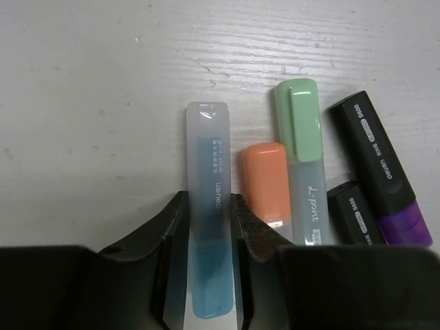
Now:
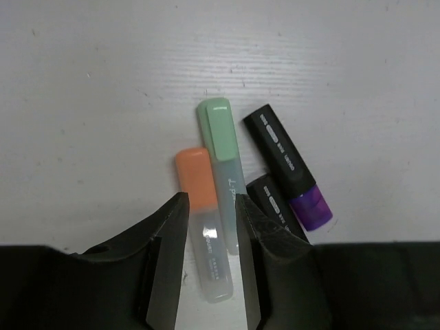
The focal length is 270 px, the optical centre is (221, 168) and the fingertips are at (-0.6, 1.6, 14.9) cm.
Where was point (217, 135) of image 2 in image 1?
[300, 127]
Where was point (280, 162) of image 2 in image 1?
[373, 168]
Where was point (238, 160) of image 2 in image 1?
[321, 162]
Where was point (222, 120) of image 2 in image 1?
[307, 109]
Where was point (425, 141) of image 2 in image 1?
out of view
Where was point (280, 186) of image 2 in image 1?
[370, 199]
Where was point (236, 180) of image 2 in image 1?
[318, 188]
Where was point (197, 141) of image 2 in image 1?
[269, 133]
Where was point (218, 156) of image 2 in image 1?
[300, 156]
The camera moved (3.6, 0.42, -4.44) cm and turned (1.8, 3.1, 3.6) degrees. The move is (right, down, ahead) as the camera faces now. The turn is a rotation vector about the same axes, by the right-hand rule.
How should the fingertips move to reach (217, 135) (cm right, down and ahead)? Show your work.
In image 1: (300, 127)
Lens distortion: small
Corrected for the turn = (300, 127) rotated by (-1.8, -3.1, -3.6) degrees = (282, 132)
Shift in x = 282 - 217 = 65 px
Pixels from centre = 282 - 221 = 61 px
Depth = (focal length × move right - pixels from centre × move ahead) / shift = (270 × 3.6 - 61 × (-4.44)) / 65 = (972 - (-270.84)) / 65 = 1242.84 / 65 = 19.1 cm
Right of the camera = (x - centre x) × depth / focal length = (217 - 221) × 19.1 / 270 = -0.3 cm
Down from the camera = (y - centre y) × depth / focal length = (135 - 168) × 19.1 / 270 = -2.3 cm
Offset = (right, down, depth) - fingertips = (-0.3, -2.3, 19.1) - (-0.6, 1.6, 14.9) = (0.3, -3.9, 4.2) cm
Would the fingertips close on that exact spot? no
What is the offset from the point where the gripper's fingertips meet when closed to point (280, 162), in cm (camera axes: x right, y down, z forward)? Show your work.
In image 1: (373, 168)
Lens distortion: small
Corrected for the turn = (373, 168) rotated by (-1.8, -3.1, -3.6) degrees = (354, 168)
Shift in x = 354 - 280 = 74 px
Pixels from centre = 354 - 221 = 133 px
Depth = (focal length × move right - pixels from centre × move ahead) / shift = (270 × 3.6 - 133 × (-4.44)) / 74 = (972 - (-590.52)) / 74 = 1562.52 / 74 = 21.1 cm
Right of the camera = (x - centre x) × depth / focal length = (280 - 221) × 21.1 / 270 = 4.6 cm
Down from the camera = (y - centre y) × depth / focal length = (162 - 168) × 21.1 / 270 = -0.5 cm
Offset = (right, down, depth) - fingertips = (4.6, -0.5, 21.1) - (-0.6, 1.6, 14.9) = (5.2, -2.1, 6.2) cm
Would the fingertips close on that exact spot? no
